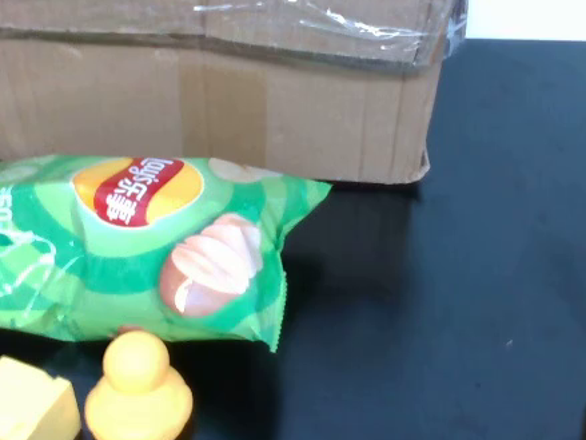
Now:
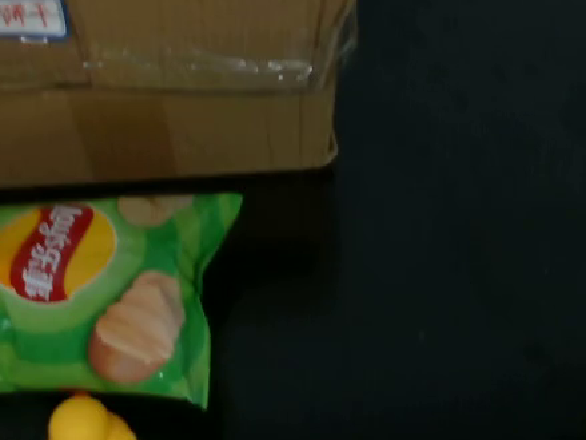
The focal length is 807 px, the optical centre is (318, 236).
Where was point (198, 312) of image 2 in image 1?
[276, 266]
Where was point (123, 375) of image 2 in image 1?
[191, 305]
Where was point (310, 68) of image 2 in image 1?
[419, 40]
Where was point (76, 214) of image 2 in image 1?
[167, 163]
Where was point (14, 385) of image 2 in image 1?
[73, 324]
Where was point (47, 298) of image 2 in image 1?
[127, 223]
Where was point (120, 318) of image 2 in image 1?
[198, 249]
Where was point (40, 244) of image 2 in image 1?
[128, 178]
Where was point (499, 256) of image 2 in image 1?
out of view
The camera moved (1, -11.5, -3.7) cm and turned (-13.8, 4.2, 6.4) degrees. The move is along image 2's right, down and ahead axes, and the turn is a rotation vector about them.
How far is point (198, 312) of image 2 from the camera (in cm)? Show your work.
Same point in image 1: (276, 266)
Lens distortion: small
With the camera's turn undone = (276, 266) rotated by (13.8, -4.2, -6.4) degrees = (207, 77)
Parallax in y = 77 - 312 = -235 px
Pixels from centre = 77 - 236 = -159 px
Depth = (focal length * move down - pixels from centre * move ahead) / parallax = (807 * (-11.5) - (-159) * (-3.7)) / (-235) = (-9280.5 - 588.3) / (-235) = -9868.8 / (-235) = 42.0 cm
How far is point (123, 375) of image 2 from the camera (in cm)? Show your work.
Same point in image 1: (191, 305)
Lens distortion: small
With the camera's turn undone = (191, 305) rotated by (13.8, -4.2, -6.4) degrees = (126, 127)
Parallax in y = 127 - 375 = -248 px
Pixels from centre = 127 - 236 = -109 px
Depth = (focal length * move down - pixels from centre * move ahead) / parallax = (807 * (-11.5) - (-109) * (-3.7)) / (-248) = (-9280.5 - 403.3) / (-248) = -9683.8 / (-248) = 39.0 cm
